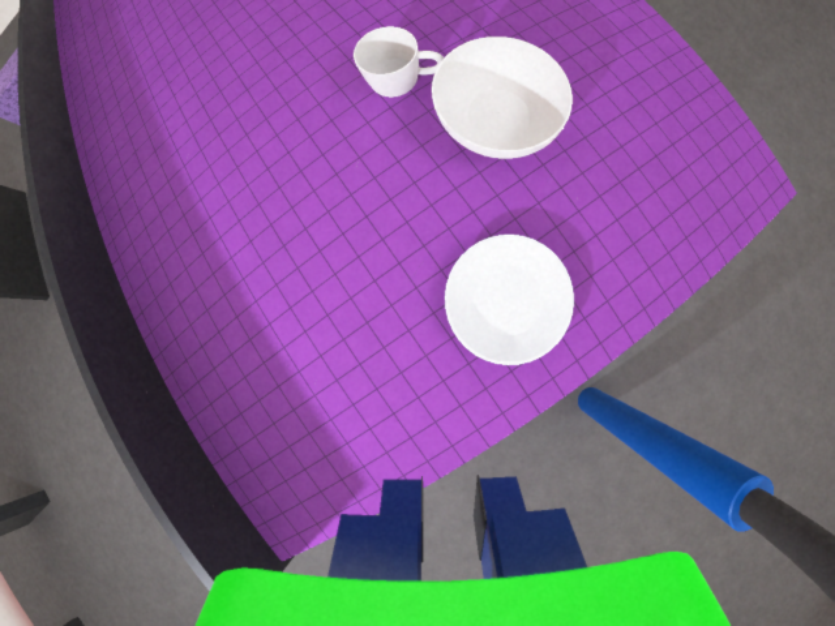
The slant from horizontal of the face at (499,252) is 34°.
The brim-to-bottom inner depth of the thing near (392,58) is 62 millimetres.
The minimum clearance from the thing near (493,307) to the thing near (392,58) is 227 millimetres.
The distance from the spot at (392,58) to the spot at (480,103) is 146 millimetres.
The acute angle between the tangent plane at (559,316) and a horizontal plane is 35°.
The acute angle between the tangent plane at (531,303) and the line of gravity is 90°.
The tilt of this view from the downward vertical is 7°.
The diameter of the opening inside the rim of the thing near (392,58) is 77 millimetres.
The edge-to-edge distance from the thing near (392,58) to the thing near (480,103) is 13 millimetres.
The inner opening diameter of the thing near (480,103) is 158 millimetres.
